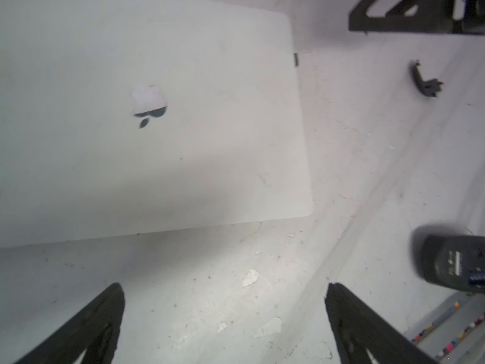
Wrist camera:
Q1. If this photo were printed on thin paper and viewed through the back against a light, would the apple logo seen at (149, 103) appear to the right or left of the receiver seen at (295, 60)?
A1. Right

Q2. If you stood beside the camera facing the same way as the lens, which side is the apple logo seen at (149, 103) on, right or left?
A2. Left

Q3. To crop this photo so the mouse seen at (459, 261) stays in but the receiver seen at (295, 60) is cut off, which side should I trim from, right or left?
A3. Left

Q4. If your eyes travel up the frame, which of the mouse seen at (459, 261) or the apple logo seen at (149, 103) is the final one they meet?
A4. The apple logo

